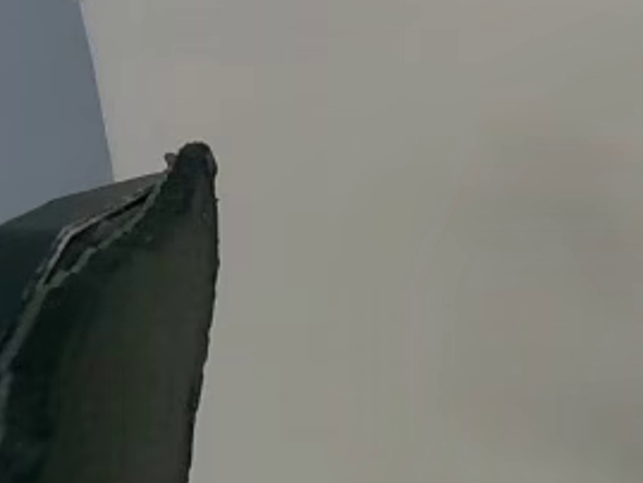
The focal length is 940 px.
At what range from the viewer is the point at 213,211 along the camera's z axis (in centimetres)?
10.2

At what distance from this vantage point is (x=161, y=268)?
0.269 feet

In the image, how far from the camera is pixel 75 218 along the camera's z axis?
78 mm

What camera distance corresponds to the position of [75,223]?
7.6cm

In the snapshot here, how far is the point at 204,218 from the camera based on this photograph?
98 mm

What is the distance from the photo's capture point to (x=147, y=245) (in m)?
0.079

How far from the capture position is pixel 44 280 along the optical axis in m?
0.069
